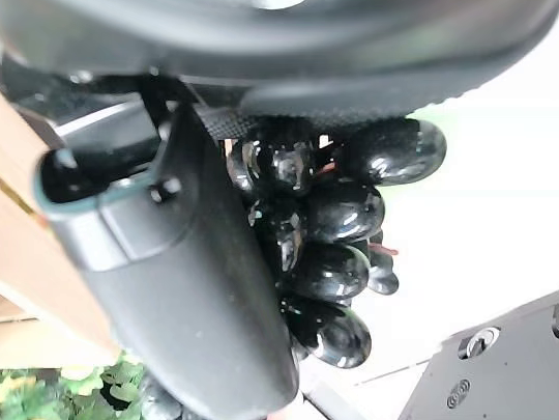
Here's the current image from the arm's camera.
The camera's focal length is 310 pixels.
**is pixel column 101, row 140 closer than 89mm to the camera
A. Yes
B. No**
A

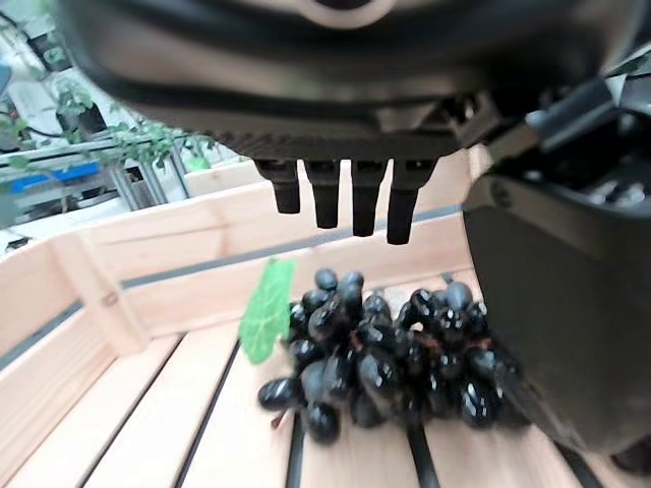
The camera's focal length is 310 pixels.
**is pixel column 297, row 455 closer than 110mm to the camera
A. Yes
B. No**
B

